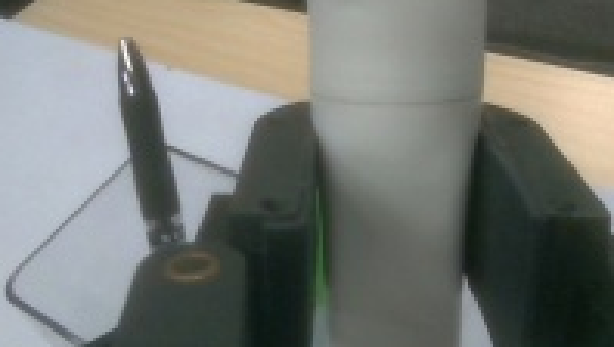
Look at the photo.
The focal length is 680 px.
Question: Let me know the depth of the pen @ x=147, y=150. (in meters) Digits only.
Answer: 0.200

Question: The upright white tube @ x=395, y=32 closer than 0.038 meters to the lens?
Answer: No.

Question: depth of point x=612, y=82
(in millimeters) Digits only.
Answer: 368

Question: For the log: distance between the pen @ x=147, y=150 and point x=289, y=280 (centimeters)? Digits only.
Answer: 13.5

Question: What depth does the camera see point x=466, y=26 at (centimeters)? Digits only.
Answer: 8.4

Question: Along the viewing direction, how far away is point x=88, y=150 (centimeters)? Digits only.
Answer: 37.2

